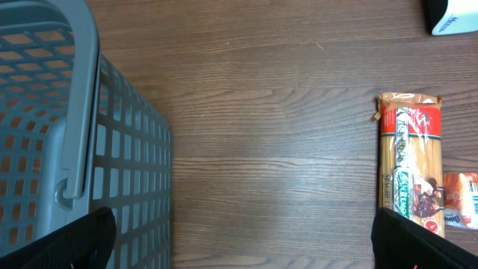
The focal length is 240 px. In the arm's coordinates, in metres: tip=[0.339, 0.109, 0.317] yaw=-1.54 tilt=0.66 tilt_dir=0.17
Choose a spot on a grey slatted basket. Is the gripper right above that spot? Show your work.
Grey slatted basket: pixel (85, 135)
Spot straight below the gripper: (260, 193)
Gap right in the image: about -0.106 m
Gap up in the image: about 0.044 m
Image right, in the arm's axes = (cos(yaw), sin(yaw)) = (cos(-1.54), sin(-1.54)) = (0.031, -1.000)
Image up, in the arm's axes = (-sin(yaw), cos(yaw)) = (1.000, 0.031)
Move = gap right * image right + gap up * image up = -0.106 * (0.031, -1.000) + 0.044 * (1.000, 0.031) = (0.041, 0.107) m
Target = tip + move = (0.339, 0.109) + (0.041, 0.107) = (0.380, 0.216) m
Length of the move = sqrt(0.041^2 + 0.107^2) = 0.115 m
Lined up (within 0.02 m)? 0.115 >= 0.02, so no
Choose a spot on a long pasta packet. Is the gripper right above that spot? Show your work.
Long pasta packet: pixel (411, 183)
Spot straight below the gripper: (260, 193)
Gap right in the image: about 0.226 m
Gap up in the image: about 0.018 m
Image right, in the arm's axes = (cos(yaw), sin(yaw)) = (cos(-1.54), sin(-1.54)) = (0.031, -1.000)
Image up, in the arm's axes = (-sin(yaw), cos(yaw)) = (1.000, 0.031)
Move = gap right * image right + gap up * image up = 0.226 * (0.031, -1.000) + 0.018 * (1.000, 0.031) = (0.025, -0.225) m
Target = tip + move = (0.339, 0.109) + (0.025, -0.225) = (0.364, -0.116) m
Length of the move = sqrt(0.025^2 + (-0.225)^2) = 0.226 m
Lined up (within 0.02 m)? 0.226 >= 0.02, so no
